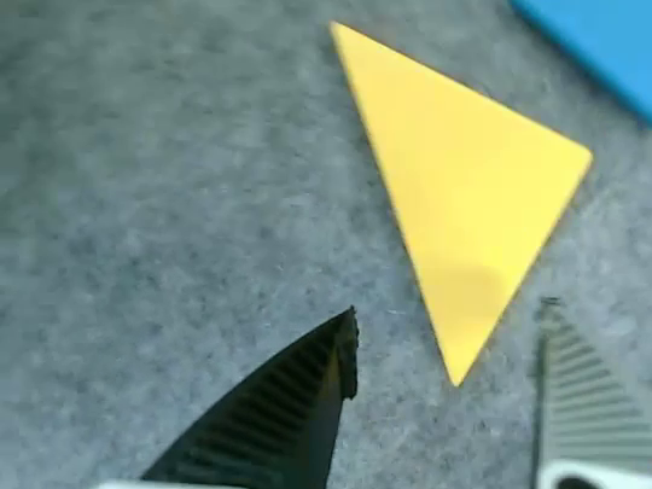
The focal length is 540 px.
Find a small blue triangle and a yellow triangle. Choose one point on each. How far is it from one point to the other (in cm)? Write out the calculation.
Small blue triangle: at (610, 36), depth ~ 12.0 cm
Yellow triangle: at (466, 186), depth ~ 13.6 cm
Offset in the image plane ~ 4.2 cm
Depth offset = 13.6 - 12.0 = 1.6 cm
Total distance = sqrt(offset in the image plane**2 + depth offset**2) = sqrt(4.2**2 + 1.6**2) = 4.5 cm
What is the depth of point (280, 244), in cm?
15.2
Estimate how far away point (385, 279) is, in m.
0.150
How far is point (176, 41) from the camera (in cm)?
14.4
